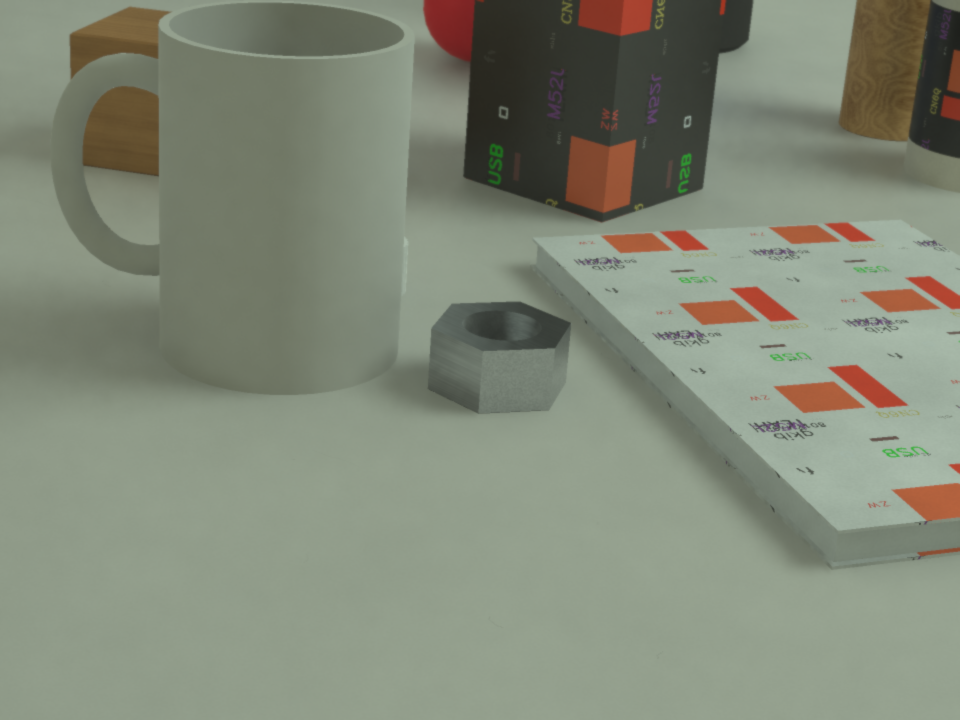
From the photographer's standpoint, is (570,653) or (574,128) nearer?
(570,653)

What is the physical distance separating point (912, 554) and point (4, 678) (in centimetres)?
23.2

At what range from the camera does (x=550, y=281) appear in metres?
0.645

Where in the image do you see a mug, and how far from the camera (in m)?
(264, 190), 0.517 m

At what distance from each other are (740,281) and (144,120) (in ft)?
0.830

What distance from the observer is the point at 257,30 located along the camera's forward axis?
1.868 ft

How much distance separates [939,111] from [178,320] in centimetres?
38.3

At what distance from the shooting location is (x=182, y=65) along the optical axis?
51.4 cm

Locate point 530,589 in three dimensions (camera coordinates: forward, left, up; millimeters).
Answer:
(445, -12, -57)

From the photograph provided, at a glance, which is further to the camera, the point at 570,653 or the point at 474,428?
the point at 474,428

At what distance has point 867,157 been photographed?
825 millimetres

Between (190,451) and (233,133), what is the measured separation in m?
0.091

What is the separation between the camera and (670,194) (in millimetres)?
743

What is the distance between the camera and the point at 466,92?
885 mm

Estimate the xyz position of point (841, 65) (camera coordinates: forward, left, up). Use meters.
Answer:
(0.993, -0.199, 0.162)

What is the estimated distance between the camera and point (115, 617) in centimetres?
42.1

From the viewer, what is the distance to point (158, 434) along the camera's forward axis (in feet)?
1.679
